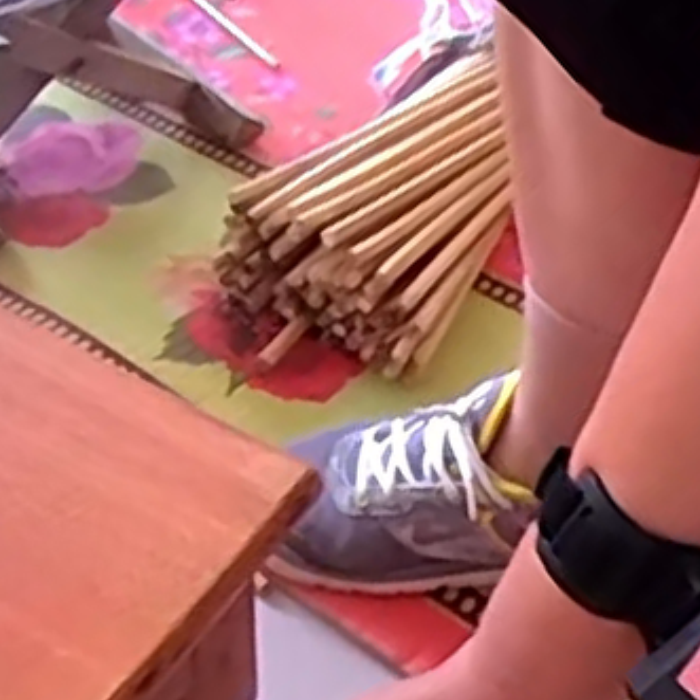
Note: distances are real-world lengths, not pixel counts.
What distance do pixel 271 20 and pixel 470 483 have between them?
0.576 meters

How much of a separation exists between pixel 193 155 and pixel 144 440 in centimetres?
50.5

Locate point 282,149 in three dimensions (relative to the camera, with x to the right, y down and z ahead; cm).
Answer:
(-5.1, -15.1, 95.3)

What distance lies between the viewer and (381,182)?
78.1 cm

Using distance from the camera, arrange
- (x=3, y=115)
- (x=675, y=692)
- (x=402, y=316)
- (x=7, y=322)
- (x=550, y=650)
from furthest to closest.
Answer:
(x=3, y=115)
(x=402, y=316)
(x=7, y=322)
(x=550, y=650)
(x=675, y=692)

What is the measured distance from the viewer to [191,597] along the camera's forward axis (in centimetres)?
41.2

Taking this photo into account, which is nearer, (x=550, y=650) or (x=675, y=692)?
(x=675, y=692)

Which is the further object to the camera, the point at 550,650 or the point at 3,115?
the point at 3,115

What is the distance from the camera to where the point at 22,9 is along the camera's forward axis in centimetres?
79.1

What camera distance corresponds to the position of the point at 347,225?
751 millimetres

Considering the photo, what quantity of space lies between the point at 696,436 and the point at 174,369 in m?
0.446

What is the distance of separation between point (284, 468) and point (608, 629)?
0.122 m

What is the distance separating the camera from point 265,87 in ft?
3.316

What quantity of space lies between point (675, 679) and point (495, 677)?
2.74 inches

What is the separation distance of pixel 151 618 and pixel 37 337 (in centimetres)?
13.7

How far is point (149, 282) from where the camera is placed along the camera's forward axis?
0.836 meters

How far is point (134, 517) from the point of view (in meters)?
0.433

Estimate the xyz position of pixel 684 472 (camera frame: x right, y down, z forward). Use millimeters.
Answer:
(102, 37, 398)

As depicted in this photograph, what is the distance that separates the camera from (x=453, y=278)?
2.552 feet

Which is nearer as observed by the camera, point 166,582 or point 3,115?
point 166,582

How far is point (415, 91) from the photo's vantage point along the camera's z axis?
0.921 meters

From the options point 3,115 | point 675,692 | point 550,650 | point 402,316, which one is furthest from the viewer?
point 3,115

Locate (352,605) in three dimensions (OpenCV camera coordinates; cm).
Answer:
(0.1, 13.5, 67.9)
